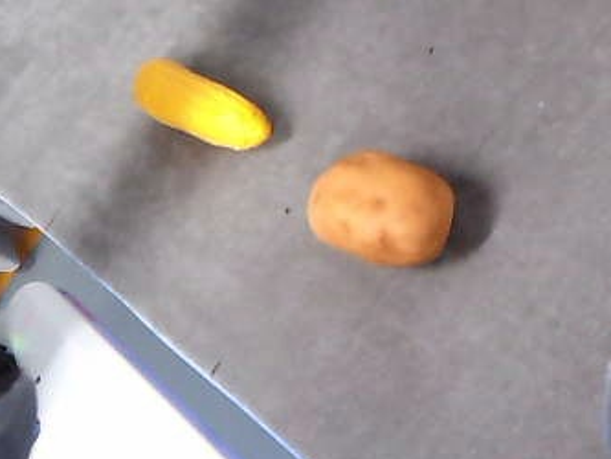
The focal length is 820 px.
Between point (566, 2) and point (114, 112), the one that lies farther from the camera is point (114, 112).
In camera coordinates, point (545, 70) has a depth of 48.9 cm.
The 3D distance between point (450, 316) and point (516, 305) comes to 3.8 cm.
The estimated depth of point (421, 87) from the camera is 53.3 cm.
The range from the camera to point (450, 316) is 46.4 cm.
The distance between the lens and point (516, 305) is 44.6 cm.
